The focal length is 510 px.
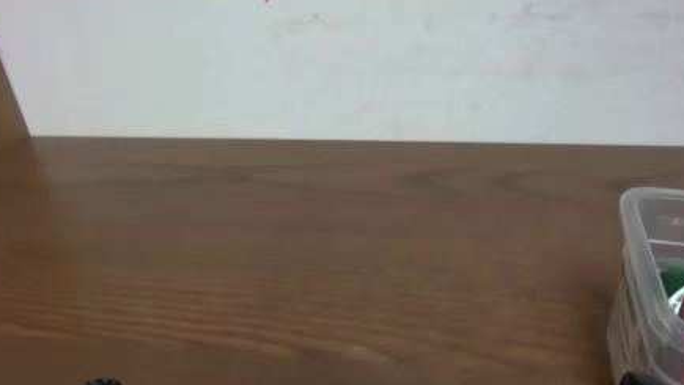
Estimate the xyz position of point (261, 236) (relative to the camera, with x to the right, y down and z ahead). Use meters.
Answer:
(-0.071, 0.040, 0.458)

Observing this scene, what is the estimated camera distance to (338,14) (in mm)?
567

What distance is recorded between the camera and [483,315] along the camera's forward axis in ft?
1.148

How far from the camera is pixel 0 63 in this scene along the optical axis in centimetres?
67.7

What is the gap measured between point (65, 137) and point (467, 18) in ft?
1.798

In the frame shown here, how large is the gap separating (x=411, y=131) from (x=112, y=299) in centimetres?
37.6

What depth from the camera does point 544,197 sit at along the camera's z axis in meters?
0.489

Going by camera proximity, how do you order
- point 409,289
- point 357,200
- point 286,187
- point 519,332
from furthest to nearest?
point 286,187
point 357,200
point 409,289
point 519,332

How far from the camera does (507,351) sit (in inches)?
12.56

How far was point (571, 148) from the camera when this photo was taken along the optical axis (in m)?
0.582

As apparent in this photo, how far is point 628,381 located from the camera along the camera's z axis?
3.43 inches

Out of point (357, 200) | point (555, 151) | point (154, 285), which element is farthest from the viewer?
point (555, 151)

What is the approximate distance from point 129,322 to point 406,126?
1.247 feet

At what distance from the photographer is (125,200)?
0.537m

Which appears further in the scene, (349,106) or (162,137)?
(162,137)

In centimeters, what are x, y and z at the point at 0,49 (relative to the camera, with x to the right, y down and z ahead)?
(-43.1, -18.0, 66.4)

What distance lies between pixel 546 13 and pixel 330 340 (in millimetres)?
406

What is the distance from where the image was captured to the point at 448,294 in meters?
0.371

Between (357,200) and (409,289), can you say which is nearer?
(409,289)

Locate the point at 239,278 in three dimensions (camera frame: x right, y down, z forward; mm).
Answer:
(-81, 69, 406)

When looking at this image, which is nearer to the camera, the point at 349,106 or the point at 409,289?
the point at 409,289

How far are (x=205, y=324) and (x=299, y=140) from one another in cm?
33.2

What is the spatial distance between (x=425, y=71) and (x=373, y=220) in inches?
8.08
